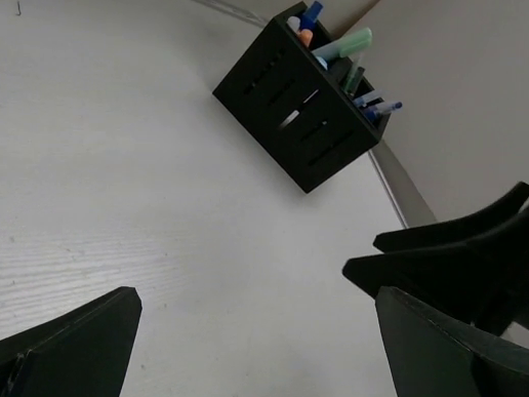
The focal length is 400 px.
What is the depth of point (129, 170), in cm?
39.1
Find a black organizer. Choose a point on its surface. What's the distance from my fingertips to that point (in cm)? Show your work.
Where the fingertips would meet: at (256, 295), depth ≈ 14.9 cm
Black organizer: at (277, 72), depth ≈ 47.9 cm
Forward = object depth − fingertip depth = 47.9 − 14.9 = 33.0 cm
Right of the fingertips ≈ 1.2 cm
Down from the fingertips ≈ -23.1 cm
Total distance = √(forward² + right² + down²) = √(33.0² + 1.2² + (-23.1)²) = 40.3 cm
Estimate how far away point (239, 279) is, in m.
0.426
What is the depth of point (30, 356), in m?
0.085
